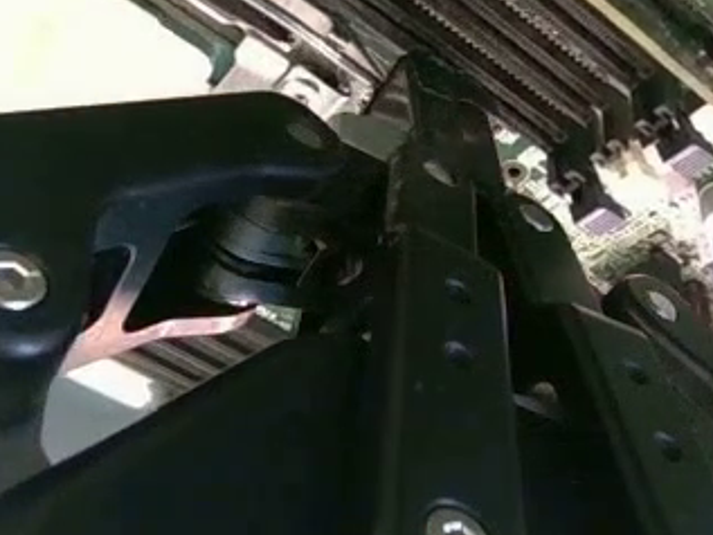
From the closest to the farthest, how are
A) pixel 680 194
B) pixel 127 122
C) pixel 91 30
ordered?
1. pixel 127 122
2. pixel 91 30
3. pixel 680 194

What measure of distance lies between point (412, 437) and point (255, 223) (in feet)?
0.144

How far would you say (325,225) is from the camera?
0.371 feet

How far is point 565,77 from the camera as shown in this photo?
153 mm

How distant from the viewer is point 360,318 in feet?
0.309

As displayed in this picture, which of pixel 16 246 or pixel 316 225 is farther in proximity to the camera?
pixel 316 225

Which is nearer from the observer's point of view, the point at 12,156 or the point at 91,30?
the point at 12,156

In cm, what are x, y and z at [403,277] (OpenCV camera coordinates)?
(0.5, 0.1, 9.0)

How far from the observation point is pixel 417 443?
0.071 m

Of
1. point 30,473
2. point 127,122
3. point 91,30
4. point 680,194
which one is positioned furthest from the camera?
point 680,194

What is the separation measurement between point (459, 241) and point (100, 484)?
2.18 inches

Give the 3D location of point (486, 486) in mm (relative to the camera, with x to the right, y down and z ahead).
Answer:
(10, 17, 71)

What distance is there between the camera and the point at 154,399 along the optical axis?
250mm

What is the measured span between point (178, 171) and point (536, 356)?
4.5 centimetres

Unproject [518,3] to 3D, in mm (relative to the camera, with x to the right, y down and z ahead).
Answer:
(27, -44, 145)

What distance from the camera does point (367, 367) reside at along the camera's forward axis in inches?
3.27

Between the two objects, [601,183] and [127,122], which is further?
[601,183]

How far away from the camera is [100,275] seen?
9.5 centimetres

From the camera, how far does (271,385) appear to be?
79mm

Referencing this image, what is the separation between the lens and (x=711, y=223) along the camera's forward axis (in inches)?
6.65

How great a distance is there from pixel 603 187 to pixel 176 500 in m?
0.109

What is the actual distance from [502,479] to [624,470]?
0.046 ft

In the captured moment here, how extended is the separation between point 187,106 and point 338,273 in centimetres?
2.8
